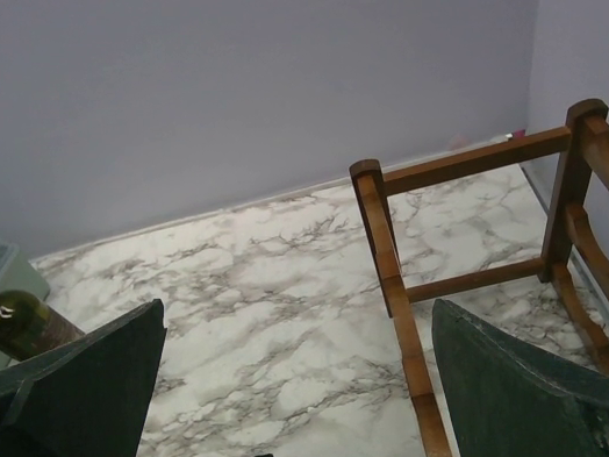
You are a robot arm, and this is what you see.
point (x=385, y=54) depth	68.0 centimetres
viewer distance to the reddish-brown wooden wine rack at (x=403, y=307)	34.8 centimetres
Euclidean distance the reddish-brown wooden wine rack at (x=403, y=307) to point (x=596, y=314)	34.7 centimetres
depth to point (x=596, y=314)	54.3 centimetres
